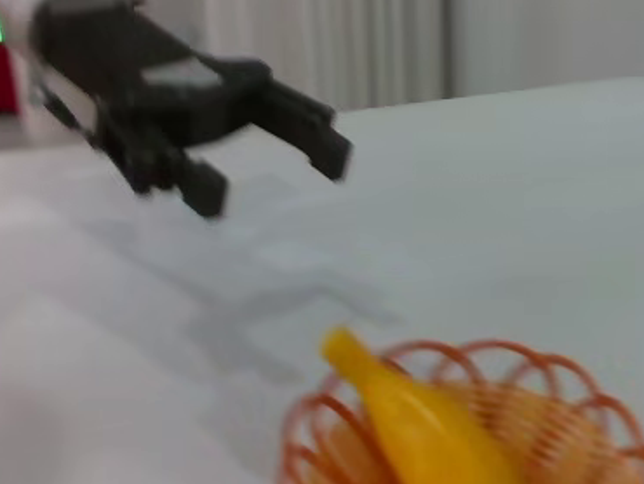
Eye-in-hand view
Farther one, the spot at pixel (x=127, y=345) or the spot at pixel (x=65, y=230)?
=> the spot at pixel (x=65, y=230)
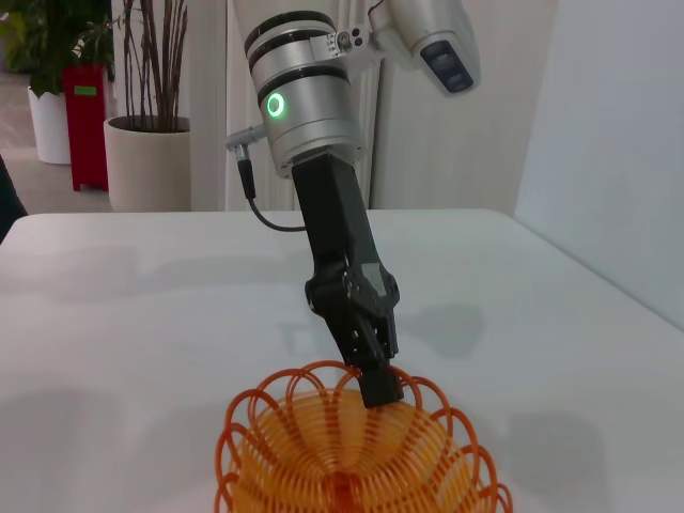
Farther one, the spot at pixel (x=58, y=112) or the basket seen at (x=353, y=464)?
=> the spot at pixel (x=58, y=112)
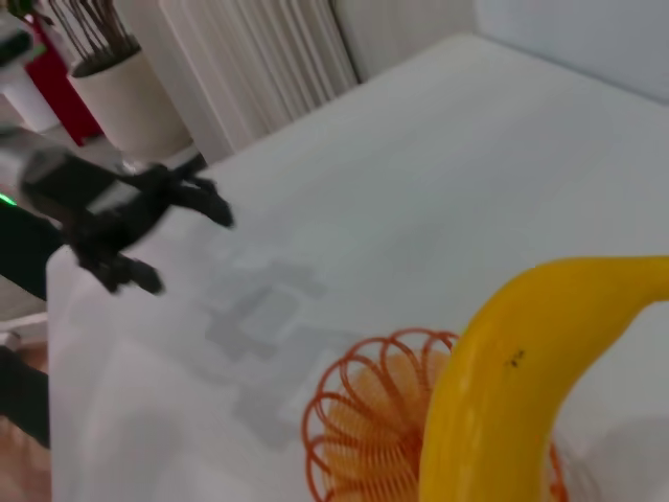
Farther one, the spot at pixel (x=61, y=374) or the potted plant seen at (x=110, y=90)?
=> the potted plant seen at (x=110, y=90)
